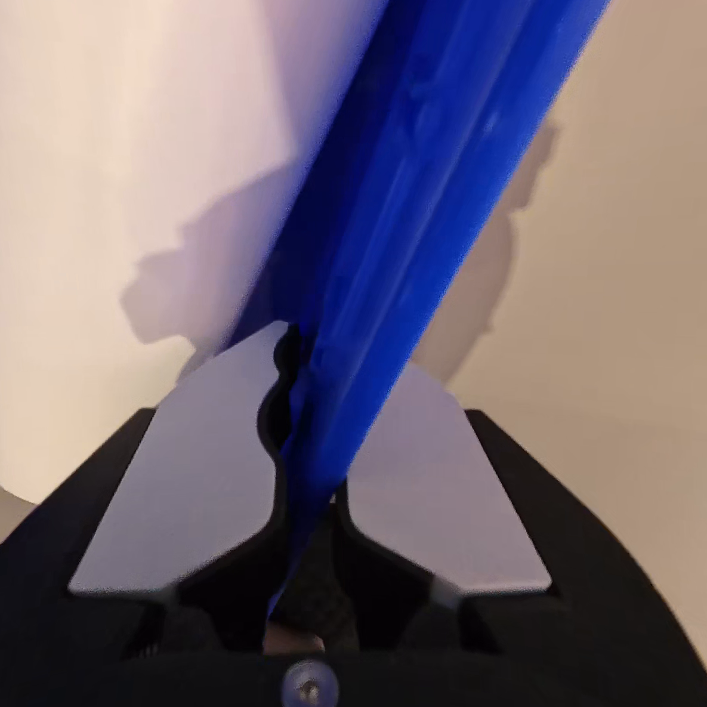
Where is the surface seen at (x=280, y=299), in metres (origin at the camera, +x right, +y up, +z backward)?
(-0.027, 0.019, -0.170)

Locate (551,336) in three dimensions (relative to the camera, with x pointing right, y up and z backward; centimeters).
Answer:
(7.0, 0.6, -17.8)

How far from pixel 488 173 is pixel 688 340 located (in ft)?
0.493

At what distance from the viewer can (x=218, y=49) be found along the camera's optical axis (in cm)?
8.2

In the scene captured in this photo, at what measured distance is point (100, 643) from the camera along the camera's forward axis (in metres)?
0.056

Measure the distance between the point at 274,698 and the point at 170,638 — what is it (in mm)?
16

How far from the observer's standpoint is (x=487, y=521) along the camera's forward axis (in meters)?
0.075

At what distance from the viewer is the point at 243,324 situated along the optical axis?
0.585 feet

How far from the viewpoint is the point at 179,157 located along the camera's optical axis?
0.093 m

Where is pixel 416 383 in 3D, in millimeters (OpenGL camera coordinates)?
(13, -7, -106)

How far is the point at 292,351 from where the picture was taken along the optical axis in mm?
127

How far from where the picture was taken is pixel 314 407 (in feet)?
0.331

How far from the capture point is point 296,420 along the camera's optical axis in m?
0.116

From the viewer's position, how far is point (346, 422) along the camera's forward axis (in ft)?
0.271
